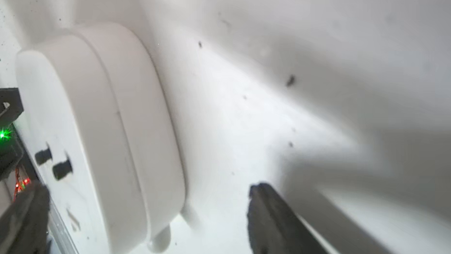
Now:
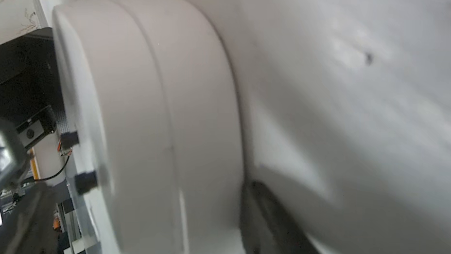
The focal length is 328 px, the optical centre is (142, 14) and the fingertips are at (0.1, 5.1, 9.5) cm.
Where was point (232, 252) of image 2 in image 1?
[178, 204]
